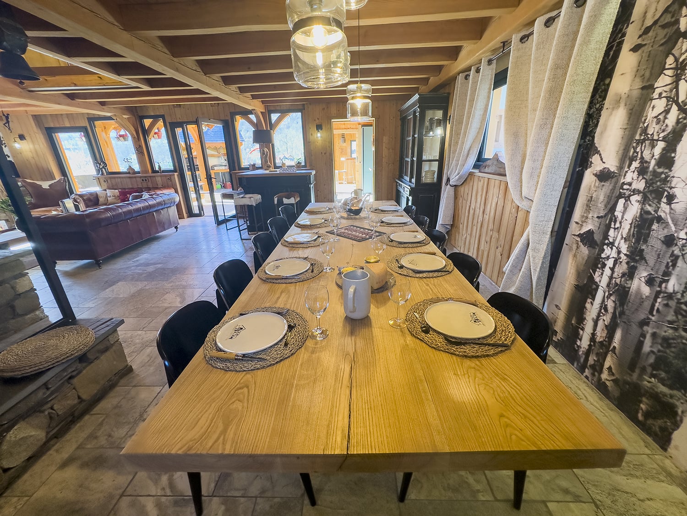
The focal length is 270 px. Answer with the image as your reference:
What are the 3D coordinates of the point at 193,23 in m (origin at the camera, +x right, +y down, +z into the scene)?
(-1.12, -1.75, 2.05)

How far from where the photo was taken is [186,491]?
1203 mm

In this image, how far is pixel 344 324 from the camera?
1056 mm

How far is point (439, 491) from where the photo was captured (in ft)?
3.87

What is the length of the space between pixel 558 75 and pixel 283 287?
7.17 ft

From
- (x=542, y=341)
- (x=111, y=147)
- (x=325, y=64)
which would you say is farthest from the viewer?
(x=111, y=147)

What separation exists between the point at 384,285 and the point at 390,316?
0.25 meters

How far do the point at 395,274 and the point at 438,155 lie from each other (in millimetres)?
3398

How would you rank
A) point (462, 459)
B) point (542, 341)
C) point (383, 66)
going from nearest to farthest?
point (462, 459) < point (542, 341) < point (383, 66)

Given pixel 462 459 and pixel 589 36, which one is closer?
pixel 462 459

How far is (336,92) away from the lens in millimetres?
4902

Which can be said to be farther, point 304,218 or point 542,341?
point 304,218

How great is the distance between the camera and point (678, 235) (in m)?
1.21

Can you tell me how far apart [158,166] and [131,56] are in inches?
195

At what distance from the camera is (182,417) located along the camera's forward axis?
69 centimetres

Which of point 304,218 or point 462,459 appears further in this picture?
point 304,218

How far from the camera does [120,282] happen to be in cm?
327

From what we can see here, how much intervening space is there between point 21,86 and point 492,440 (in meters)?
6.58

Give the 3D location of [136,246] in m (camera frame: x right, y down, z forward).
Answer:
(-3.44, -0.18, 4.57)

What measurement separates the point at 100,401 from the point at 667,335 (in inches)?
119

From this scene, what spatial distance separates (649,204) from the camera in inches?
52.4

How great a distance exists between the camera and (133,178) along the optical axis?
6.49 metres

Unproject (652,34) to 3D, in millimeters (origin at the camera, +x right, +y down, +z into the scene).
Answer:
(1461, -1053, 1298)
